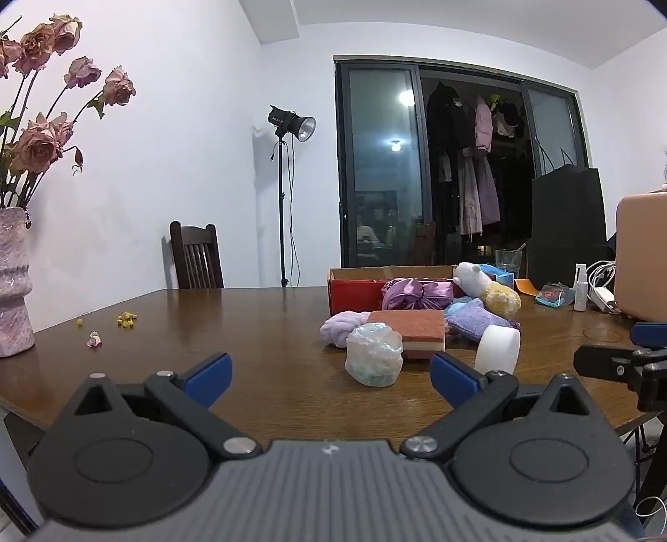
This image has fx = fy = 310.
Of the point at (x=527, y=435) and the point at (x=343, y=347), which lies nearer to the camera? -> the point at (x=527, y=435)
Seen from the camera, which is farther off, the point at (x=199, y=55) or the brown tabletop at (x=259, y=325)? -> the point at (x=199, y=55)
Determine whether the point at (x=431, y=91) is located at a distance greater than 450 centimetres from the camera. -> no
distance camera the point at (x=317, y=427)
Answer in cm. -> 22.9 centimetres
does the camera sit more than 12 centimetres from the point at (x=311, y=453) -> no
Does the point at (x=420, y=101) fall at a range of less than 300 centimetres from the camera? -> yes
